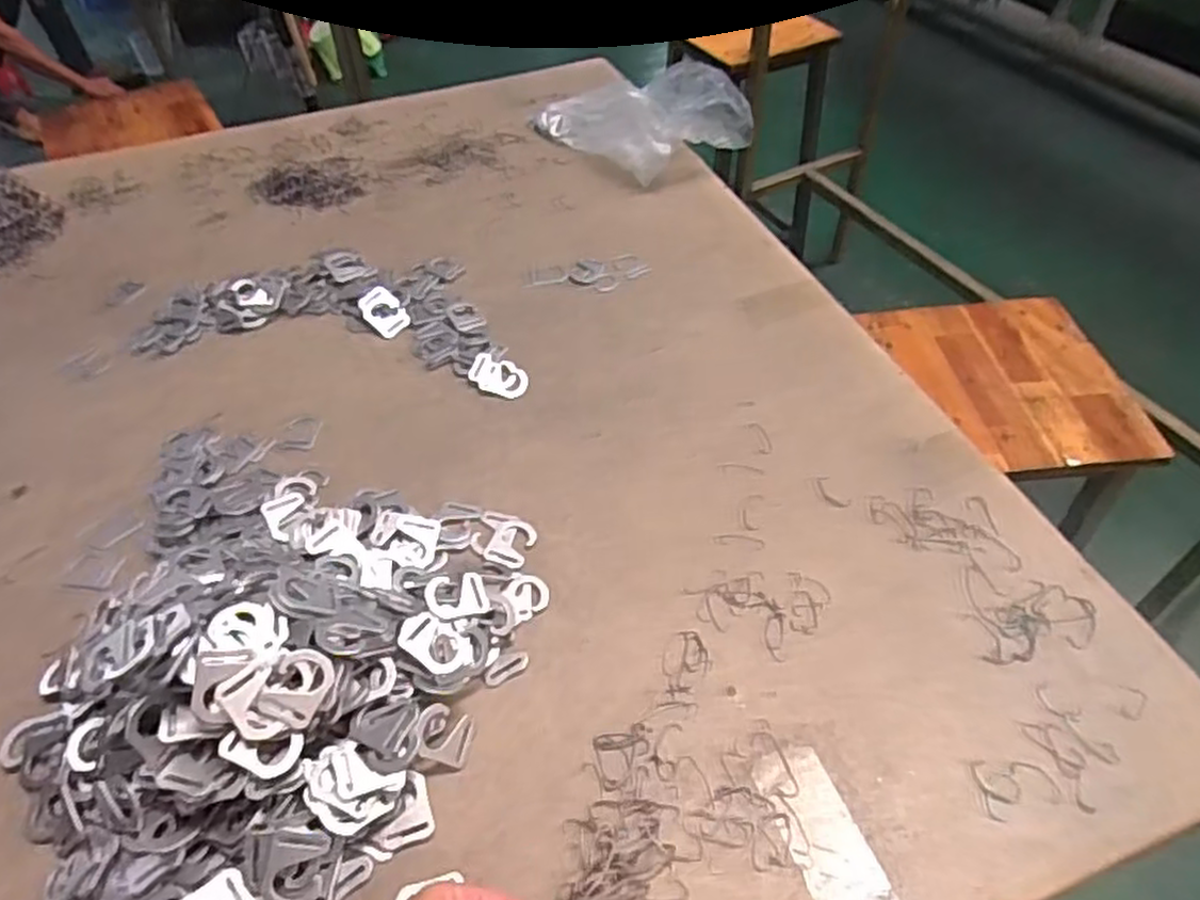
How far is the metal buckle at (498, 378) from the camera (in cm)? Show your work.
Edges: (470, 366), (527, 389)
Real span ≈ 6.1 cm
Span in the image = √((527 − 470)² + (389 − 366)²) = 61 px
Focal length ≈ 770 px
Distance = focal length × real span ÷ span in the image = 770 × 6.1 ÷ 61 = 77.0 cm
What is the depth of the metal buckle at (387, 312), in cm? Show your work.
Edges: (366, 293), (400, 332)
Real span ≈ 5.6 cm
Span in the image = √((400 − 366)² + (332 − 293)²) = 52 px
Distance = focal length × real span ÷ span in the image = 770 × 5.6 ÷ 52 = 82.9 cm
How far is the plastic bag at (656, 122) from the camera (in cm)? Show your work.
Edges: (541, 135), (727, 75)
Real span ≈ 26.1 cm
Span in the image = √((727 − 541)² + (135 − 75)²) = 195 px
Distance = focal length × real span ÷ span in the image = 770 × 26.1 ÷ 195 = 103.1 cm
